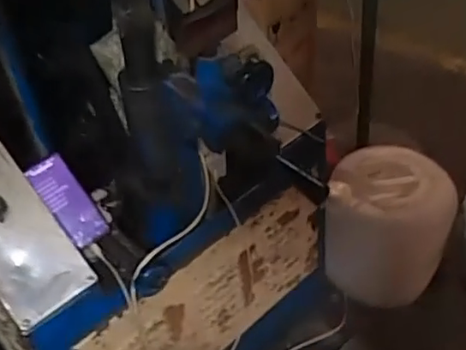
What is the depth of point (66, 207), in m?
0.96
